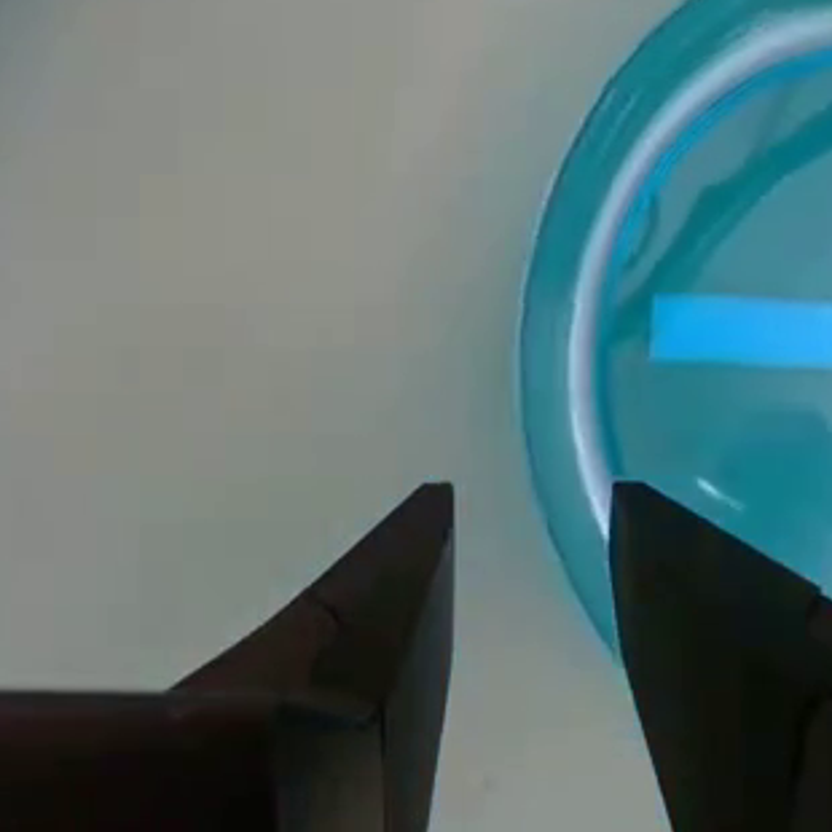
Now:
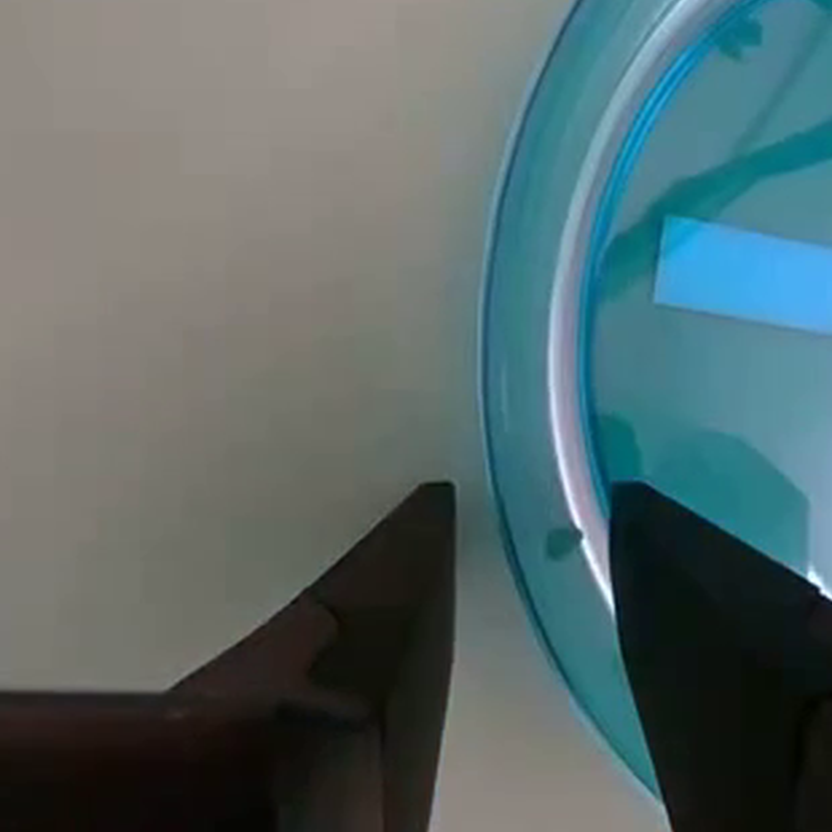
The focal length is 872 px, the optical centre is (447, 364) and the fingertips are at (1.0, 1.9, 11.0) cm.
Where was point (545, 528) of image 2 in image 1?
[575, 519]
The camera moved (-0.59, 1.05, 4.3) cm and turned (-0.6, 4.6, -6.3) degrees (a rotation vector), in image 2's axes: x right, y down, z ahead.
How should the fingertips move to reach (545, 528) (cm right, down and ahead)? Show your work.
Same point in image 1: (575, 519)
Lens distortion: small
Corrected for the turn = (575, 519) rotated by (0.6, -4.6, 6.3) degrees = (487, 518)
Shift in x = 487 - 545 = -58 px
Pixels from centre = 487 - 447 = 40 px
Depth = (focal length * move right - pixels from centre * move ahead) / shift = (872 * (-0.59) - 40 * 4.3) / (-58) = (-514.48 - 172) / (-58) = -686.48 / (-58) = 11.8 cm
Right of the camera = (x - centre x) * depth / focal length = (545 - 447) * 11.8 / 872 = 1.3 cm
Down from the camera = (y - centre y) * depth / focal length = (528 - 364) * 11.8 / 872 = 2.2 cm
Offset = (right, down, depth) - fingertips = (1.3, 2.2, 11.8) - (1.0, 1.9, 11.0) = (0.3, 0.3, 0.8) cm
Would the fingertips close on that exact spot? maybe
